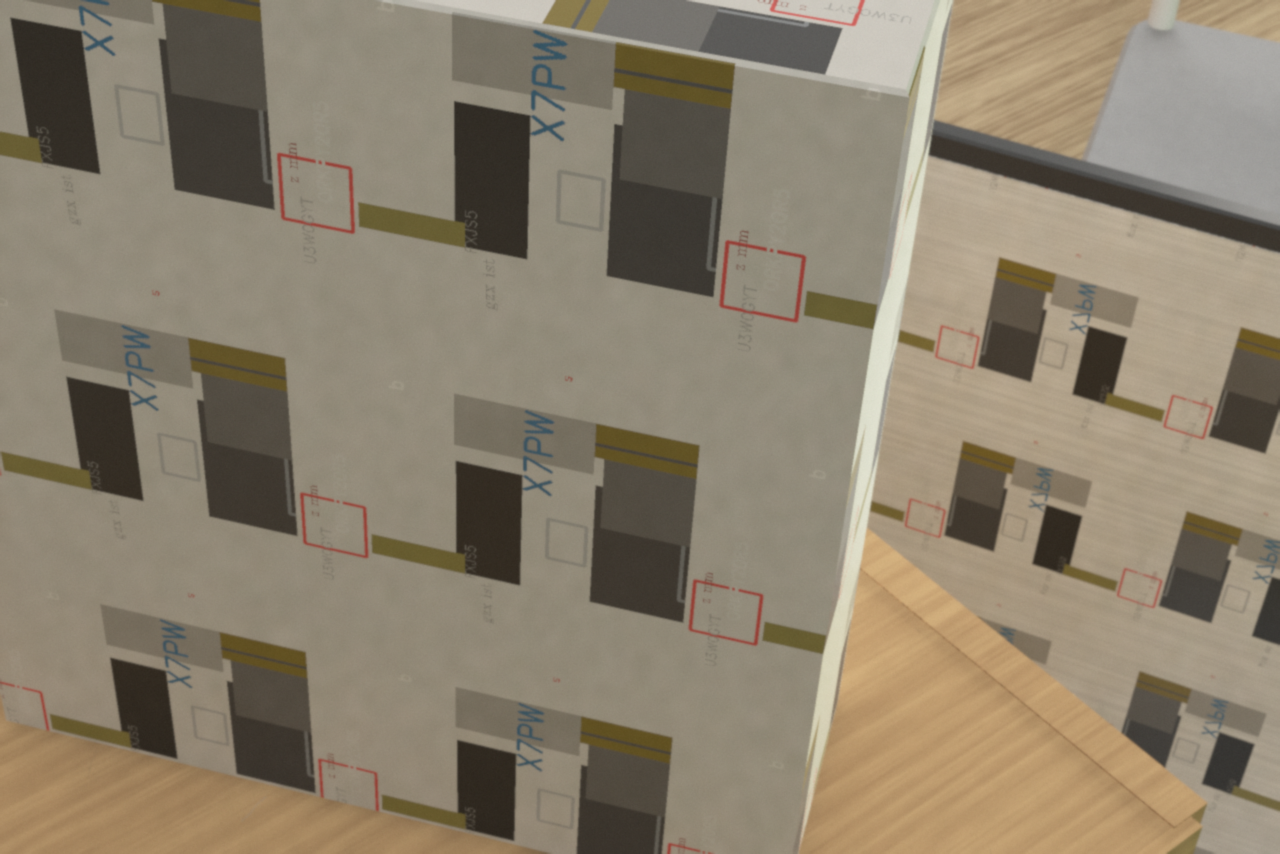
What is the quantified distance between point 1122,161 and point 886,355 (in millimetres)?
1797

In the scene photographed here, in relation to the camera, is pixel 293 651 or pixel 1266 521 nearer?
pixel 293 651

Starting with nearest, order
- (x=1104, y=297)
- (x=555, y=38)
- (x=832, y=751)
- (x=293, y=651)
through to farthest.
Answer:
(x=555, y=38)
(x=293, y=651)
(x=832, y=751)
(x=1104, y=297)

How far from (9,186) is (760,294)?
0.450ft

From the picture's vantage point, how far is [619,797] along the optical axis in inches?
17.86

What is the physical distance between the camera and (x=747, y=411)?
0.379 metres

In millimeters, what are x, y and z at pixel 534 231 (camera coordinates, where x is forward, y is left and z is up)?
(366, 18, 33)

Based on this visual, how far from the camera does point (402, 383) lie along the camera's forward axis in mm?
396

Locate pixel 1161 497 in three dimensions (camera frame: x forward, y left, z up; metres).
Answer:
(0.741, -0.177, -0.024)

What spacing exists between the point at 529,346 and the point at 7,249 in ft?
0.327

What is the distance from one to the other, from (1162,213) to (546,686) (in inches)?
12.65

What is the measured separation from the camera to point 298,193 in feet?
1.226

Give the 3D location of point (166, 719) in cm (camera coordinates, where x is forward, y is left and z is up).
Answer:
(47.7, 10.3, -6.4)

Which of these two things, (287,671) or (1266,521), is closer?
(287,671)

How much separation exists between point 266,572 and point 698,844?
107mm

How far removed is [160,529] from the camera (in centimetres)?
43.8

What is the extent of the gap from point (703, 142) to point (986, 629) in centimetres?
22.0

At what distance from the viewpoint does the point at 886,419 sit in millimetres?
770

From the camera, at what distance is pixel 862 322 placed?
360 mm

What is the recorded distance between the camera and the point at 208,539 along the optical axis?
436 millimetres

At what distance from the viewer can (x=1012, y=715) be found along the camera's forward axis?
510mm

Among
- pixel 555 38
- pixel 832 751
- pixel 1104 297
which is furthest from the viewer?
pixel 1104 297

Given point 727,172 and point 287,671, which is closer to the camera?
point 727,172
